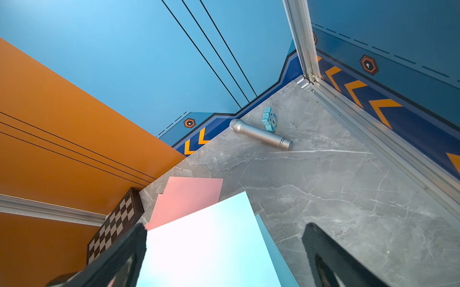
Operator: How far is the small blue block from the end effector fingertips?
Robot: 42.1 cm.
